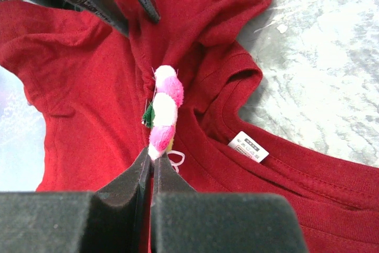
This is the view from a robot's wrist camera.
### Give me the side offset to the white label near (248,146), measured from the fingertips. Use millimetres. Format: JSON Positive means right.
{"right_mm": 70}

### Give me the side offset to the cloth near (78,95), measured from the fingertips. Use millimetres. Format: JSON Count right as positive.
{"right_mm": -124}

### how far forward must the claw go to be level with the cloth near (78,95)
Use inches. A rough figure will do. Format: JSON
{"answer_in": 7}

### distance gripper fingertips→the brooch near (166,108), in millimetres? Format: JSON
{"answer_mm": 44}

